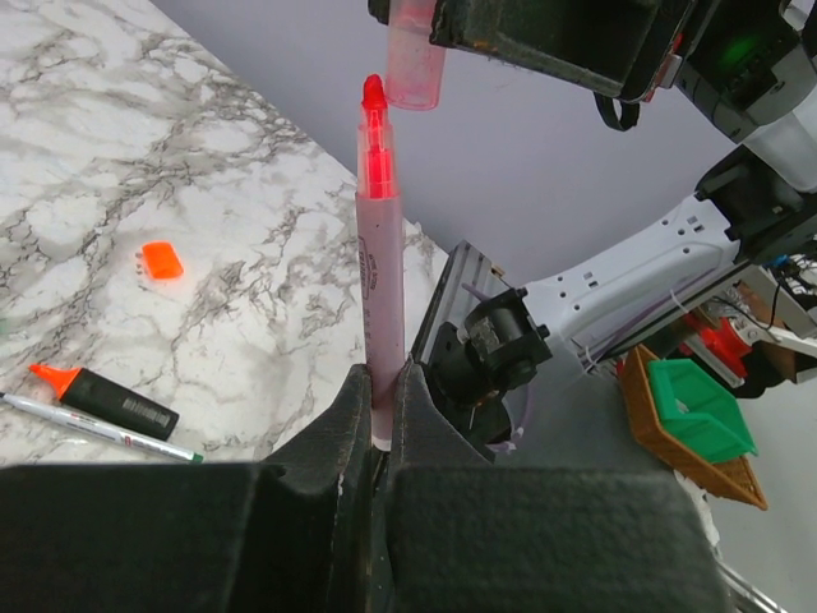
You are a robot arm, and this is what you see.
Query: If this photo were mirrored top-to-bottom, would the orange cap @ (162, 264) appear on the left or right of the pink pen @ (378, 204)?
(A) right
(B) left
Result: B
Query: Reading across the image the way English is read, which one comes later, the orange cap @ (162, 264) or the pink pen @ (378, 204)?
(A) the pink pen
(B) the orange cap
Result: A
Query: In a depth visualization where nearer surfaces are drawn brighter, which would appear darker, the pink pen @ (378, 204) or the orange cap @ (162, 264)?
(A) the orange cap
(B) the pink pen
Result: A
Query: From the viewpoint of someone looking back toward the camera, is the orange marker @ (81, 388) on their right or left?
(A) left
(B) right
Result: B
